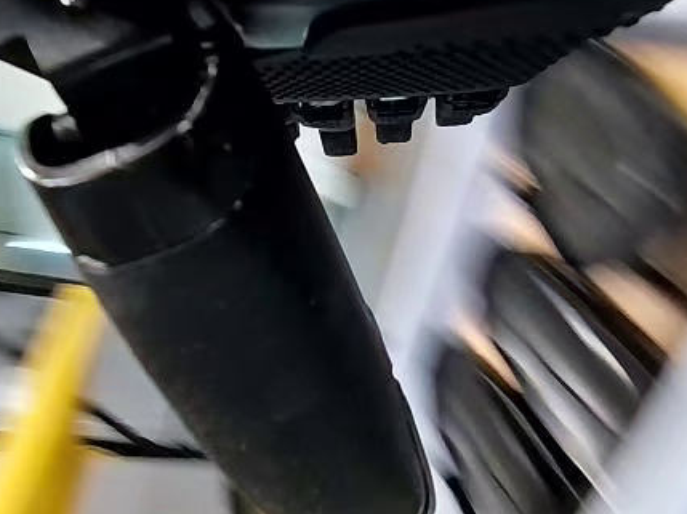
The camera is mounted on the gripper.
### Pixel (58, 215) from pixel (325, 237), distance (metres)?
around 0.035 m

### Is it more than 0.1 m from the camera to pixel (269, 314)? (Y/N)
N

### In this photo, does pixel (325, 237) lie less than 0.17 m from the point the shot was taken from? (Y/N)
Y

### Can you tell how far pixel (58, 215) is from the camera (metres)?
around 0.057 m

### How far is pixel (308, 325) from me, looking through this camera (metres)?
around 0.067 m

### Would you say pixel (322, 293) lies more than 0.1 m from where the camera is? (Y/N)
N

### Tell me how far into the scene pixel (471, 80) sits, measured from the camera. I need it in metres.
around 0.069 m

